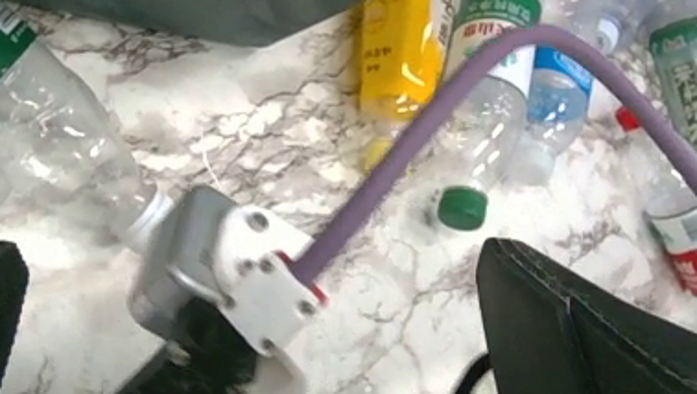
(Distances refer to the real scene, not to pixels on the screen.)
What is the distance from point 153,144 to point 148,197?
0.155 ft

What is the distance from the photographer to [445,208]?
1.799ft

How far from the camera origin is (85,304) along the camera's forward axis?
1.309 ft

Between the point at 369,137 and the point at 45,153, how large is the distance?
0.799ft

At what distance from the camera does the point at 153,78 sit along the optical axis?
0.451 metres

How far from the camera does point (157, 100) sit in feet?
1.477

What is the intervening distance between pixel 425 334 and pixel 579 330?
17.79 inches

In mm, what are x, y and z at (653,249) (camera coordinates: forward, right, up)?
(771, 283, -48)

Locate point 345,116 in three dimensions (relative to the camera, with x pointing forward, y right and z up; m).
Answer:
(0.545, -0.003, 0.055)

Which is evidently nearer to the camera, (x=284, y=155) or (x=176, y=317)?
(x=176, y=317)

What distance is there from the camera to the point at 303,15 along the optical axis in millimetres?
446

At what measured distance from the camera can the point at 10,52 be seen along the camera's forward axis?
336mm

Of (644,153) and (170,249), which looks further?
(644,153)

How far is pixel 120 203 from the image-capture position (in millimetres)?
414

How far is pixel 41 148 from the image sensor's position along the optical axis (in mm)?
369

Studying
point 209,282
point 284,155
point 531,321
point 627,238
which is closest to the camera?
point 531,321

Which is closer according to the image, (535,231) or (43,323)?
(43,323)

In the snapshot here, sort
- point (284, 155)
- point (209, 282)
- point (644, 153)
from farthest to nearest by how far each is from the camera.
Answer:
point (644, 153)
point (284, 155)
point (209, 282)

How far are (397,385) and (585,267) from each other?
0.797 feet

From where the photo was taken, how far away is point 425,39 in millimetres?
530

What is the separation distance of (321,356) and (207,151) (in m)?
0.142

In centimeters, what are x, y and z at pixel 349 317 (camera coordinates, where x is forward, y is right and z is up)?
(51.1, -0.1, -7.6)

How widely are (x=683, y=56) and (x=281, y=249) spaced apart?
28.37 inches
